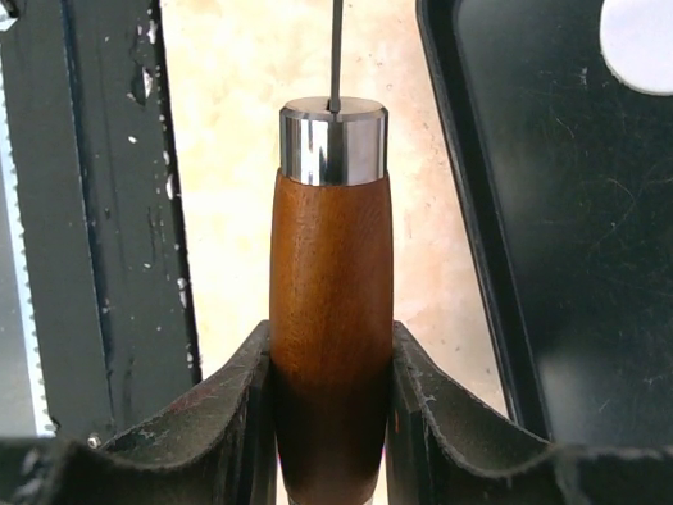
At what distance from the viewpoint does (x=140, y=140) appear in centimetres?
34.4

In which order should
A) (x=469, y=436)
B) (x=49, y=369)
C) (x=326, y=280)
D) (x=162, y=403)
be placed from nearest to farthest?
1. (x=469, y=436)
2. (x=326, y=280)
3. (x=162, y=403)
4. (x=49, y=369)

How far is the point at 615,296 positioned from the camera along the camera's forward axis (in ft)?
0.86

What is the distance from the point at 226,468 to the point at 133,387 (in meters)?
0.32

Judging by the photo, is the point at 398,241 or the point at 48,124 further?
the point at 48,124

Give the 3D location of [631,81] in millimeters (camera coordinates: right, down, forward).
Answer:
(137, -80, 254)

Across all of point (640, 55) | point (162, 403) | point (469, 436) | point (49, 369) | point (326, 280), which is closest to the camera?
point (469, 436)

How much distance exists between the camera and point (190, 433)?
78mm

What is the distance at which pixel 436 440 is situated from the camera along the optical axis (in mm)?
74

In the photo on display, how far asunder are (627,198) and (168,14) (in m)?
0.28

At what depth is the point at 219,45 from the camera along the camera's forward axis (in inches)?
12.73

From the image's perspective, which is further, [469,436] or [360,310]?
[360,310]

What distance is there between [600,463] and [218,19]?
336mm

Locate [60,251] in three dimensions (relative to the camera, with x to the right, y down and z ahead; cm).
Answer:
(-17.9, 0.0, 36.3)

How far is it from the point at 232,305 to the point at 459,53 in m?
0.19

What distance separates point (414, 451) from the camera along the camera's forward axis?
78mm

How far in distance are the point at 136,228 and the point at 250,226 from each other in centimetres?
7.9

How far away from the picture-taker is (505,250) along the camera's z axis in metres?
0.28

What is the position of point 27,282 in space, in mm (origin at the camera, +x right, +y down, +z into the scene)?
(-206, 20, 373)

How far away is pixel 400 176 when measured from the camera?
29.4 cm

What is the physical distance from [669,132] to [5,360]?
1.396 feet

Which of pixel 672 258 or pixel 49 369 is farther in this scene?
pixel 49 369

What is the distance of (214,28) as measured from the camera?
324mm
